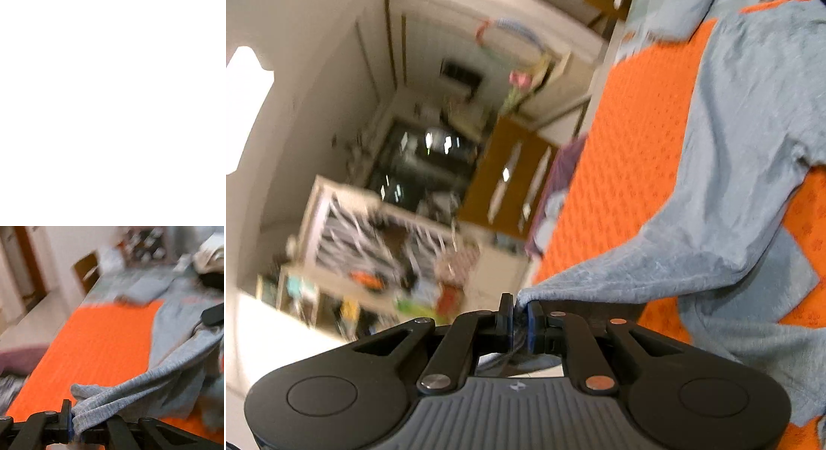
[request] Which is closer: the dark doorway near <14, 244>, the orange bedspread near <100, 341>?
[reply] Of the dark doorway near <14, 244> and the orange bedspread near <100, 341>, the lower depth value goes to the orange bedspread.
[request] How far back from the lens is the point at <134, 267>?
[reply] The camera's distance to the point at <134, 267> comes out to 45.6 inches.
[request] How far from the camera would you say the point at <159, 293> is?
[reply] The estimated depth of the point at <159, 293> from the camera is 29.8 inches.
[request] Looking at this photo, what's the depth of the point at <189, 238>?
[reply] The point at <189, 238> appears at a camera distance of 38.2 inches.
[request] What's the depth to the point at <212, 404>?
[reply] The point at <212, 404> sits 10.9 inches from the camera.
